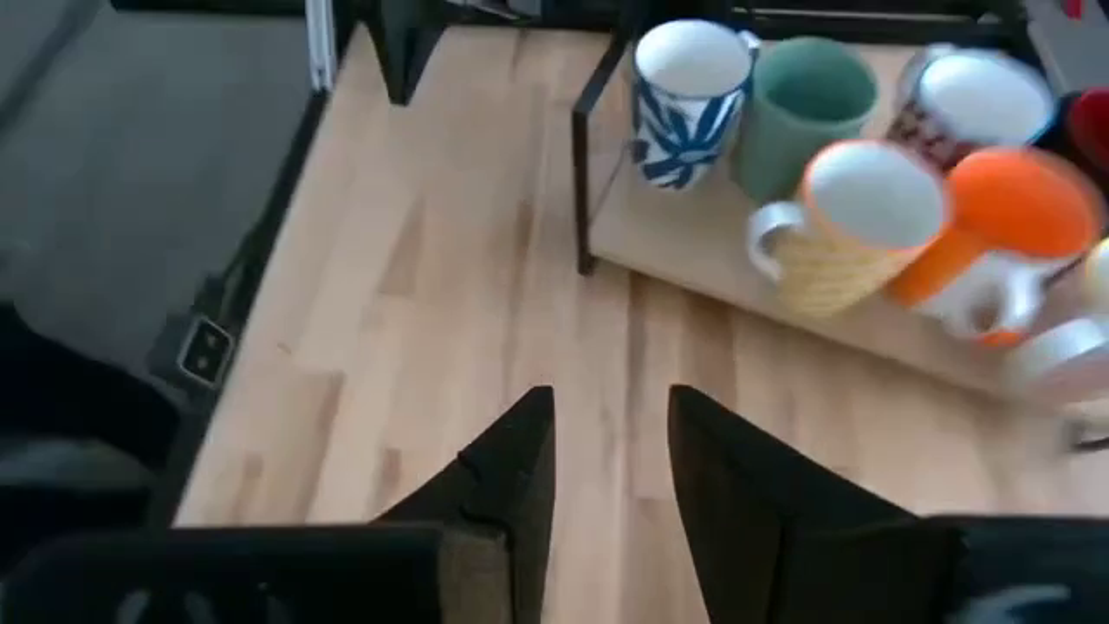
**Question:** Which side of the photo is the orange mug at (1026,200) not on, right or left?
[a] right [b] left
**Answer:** b

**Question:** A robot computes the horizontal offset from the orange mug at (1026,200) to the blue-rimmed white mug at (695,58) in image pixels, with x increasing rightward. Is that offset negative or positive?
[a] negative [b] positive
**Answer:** a

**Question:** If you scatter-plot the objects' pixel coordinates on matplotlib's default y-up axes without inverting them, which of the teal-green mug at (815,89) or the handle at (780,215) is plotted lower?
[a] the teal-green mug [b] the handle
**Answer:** a

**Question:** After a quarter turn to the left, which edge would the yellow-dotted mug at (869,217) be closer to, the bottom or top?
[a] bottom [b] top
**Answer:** b

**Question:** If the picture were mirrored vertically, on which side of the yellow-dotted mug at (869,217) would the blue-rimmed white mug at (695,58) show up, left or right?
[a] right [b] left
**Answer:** b

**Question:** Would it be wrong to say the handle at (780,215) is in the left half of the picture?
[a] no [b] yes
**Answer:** b

